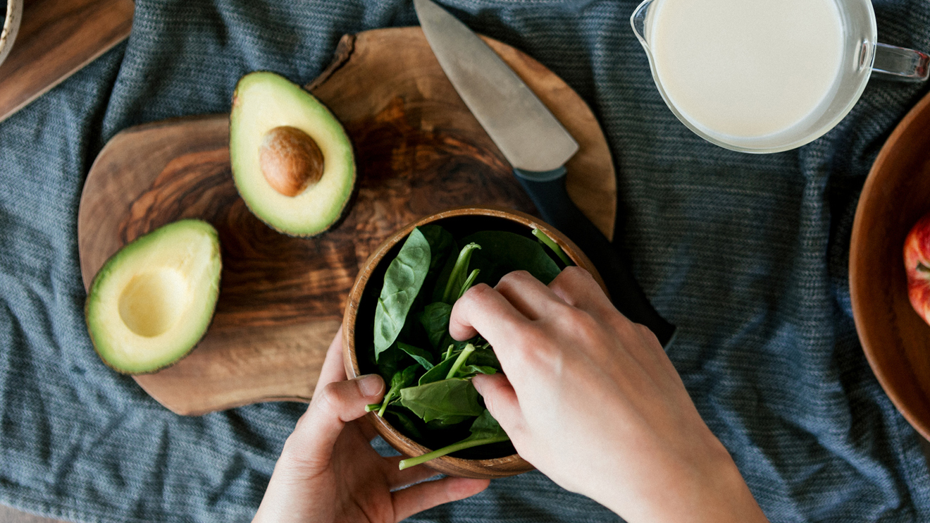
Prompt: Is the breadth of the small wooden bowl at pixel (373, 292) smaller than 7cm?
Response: Nope.

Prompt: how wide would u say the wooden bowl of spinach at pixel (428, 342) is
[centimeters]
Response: 12.4cm or so.

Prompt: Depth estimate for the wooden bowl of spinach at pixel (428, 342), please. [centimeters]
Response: 45.5cm from the camera.

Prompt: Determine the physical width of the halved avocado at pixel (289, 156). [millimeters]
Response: It's about 66mm across.

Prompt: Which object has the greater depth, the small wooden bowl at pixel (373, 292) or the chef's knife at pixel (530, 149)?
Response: That's the chef's knife.

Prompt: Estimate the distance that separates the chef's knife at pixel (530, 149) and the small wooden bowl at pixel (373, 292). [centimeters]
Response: Best guess: 13.2cm.

